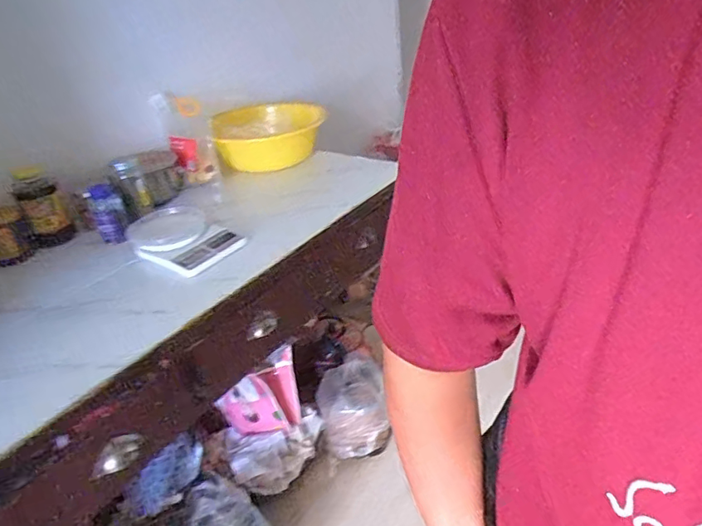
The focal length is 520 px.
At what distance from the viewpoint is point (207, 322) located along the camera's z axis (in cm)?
88.6

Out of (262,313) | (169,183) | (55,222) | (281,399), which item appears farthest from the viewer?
(281,399)

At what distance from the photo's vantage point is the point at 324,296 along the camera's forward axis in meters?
1.114

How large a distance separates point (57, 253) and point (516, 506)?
106.0 cm

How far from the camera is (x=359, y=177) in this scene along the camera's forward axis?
1.389 meters

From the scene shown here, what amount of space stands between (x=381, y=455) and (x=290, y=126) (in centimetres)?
99.0

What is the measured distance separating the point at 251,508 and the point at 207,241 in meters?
0.603

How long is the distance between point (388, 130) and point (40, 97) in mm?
1379

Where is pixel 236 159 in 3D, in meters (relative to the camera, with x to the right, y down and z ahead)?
(-0.297, -0.269, 1.346)

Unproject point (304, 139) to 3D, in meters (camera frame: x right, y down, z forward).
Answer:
(-0.123, -0.329, 1.380)

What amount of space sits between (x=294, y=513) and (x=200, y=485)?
0.934ft

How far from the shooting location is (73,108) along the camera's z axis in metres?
1.130

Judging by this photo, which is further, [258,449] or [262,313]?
[258,449]

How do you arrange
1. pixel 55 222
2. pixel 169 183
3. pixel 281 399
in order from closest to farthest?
pixel 55 222, pixel 169 183, pixel 281 399

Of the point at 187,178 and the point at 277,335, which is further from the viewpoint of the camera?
the point at 187,178

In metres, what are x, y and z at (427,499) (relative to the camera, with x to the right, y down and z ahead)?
(0.059, 0.182, 0.397)

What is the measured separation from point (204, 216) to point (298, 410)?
61.2 centimetres

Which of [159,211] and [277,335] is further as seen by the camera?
[159,211]

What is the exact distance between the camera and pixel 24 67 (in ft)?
3.028

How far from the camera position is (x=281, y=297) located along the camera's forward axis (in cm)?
101.1

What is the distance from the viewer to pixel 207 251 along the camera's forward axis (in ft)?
3.342

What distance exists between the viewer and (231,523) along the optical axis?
107.2 cm

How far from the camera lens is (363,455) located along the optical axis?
60.34 inches
